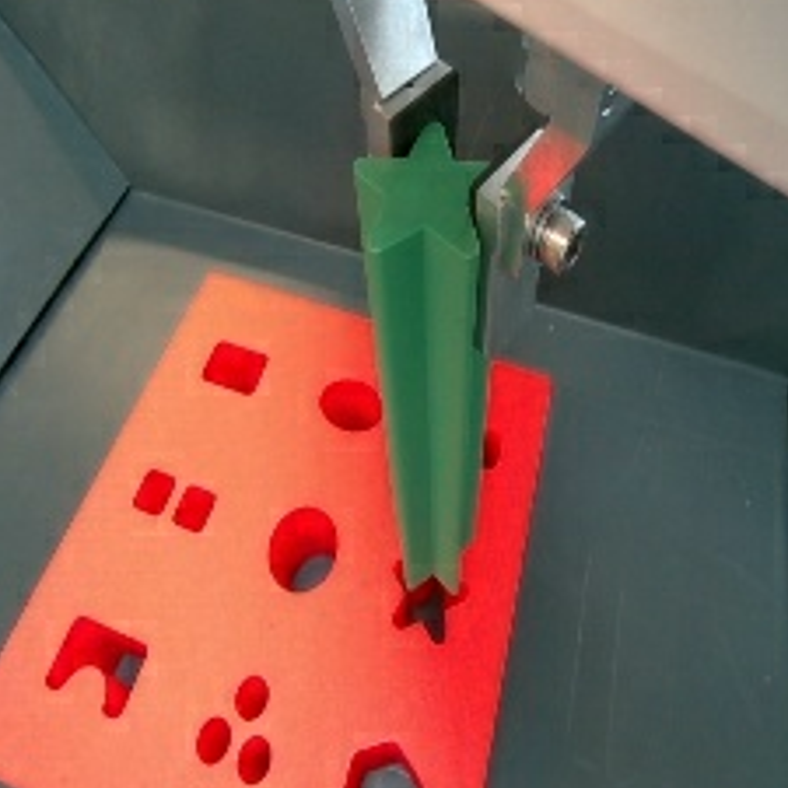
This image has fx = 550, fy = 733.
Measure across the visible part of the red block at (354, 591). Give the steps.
Real size: about 23.1 cm
Edge pixels: (64, 541), (512, 619)
Size in the image = sqrt((512 - 64)^2 + (619 - 541)^2) = 455 px
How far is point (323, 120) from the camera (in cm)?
37.9
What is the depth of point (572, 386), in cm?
38.1
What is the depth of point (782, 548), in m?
0.330
